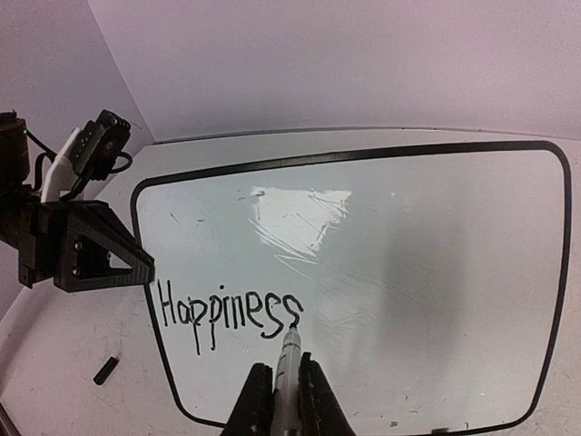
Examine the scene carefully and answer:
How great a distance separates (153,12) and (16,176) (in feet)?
1.785

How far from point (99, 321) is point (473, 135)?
67.5cm

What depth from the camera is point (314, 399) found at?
2.71 inches

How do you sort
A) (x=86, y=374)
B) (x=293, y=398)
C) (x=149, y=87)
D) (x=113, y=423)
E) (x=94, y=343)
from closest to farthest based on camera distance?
1. (x=293, y=398)
2. (x=113, y=423)
3. (x=86, y=374)
4. (x=94, y=343)
5. (x=149, y=87)

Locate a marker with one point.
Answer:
[289,352]

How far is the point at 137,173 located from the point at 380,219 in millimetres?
687

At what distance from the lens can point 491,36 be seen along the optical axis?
1.206 feet

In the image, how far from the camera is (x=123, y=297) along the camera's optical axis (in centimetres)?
40.6

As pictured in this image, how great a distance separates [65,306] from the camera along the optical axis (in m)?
0.423

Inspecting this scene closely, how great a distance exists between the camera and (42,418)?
27.6cm

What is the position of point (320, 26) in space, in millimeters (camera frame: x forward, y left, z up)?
(480, -65, 340)

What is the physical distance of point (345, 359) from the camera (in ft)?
0.618

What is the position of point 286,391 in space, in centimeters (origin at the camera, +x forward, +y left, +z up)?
(7.7, -0.1, -4.7)

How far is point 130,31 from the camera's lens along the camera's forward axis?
60.7cm

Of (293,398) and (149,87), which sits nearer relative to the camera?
(293,398)

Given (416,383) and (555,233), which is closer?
(555,233)

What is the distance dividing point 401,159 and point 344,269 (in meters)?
0.071

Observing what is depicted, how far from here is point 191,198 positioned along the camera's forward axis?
0.198 m
